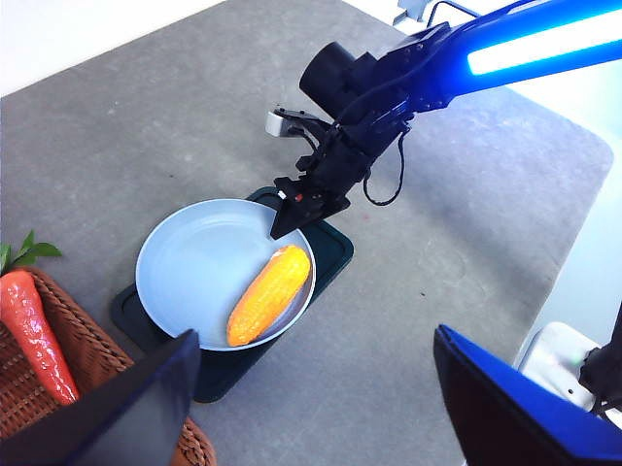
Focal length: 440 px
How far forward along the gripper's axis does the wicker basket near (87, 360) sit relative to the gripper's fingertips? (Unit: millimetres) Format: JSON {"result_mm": 246}
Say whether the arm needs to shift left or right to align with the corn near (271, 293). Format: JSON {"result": "left"}
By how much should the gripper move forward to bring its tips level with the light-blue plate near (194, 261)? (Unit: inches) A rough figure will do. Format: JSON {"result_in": 15}
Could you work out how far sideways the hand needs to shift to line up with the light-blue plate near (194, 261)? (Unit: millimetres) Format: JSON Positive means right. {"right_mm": -152}
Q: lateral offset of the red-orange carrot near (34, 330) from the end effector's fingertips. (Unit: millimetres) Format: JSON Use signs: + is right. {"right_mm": -262}
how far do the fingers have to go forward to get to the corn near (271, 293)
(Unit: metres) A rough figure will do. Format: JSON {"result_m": 0.33}
